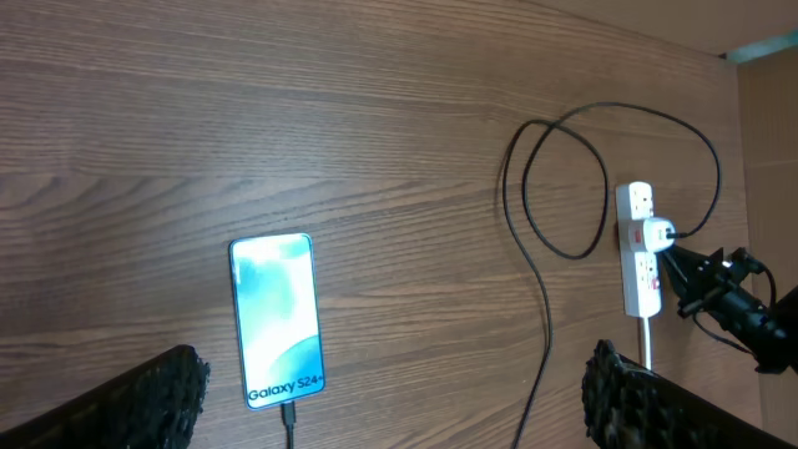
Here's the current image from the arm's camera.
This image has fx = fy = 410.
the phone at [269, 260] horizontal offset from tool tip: 12cm left
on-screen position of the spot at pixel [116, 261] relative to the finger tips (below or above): above
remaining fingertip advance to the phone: 26cm
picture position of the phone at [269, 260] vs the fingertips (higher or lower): higher
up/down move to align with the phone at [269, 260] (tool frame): 13cm down
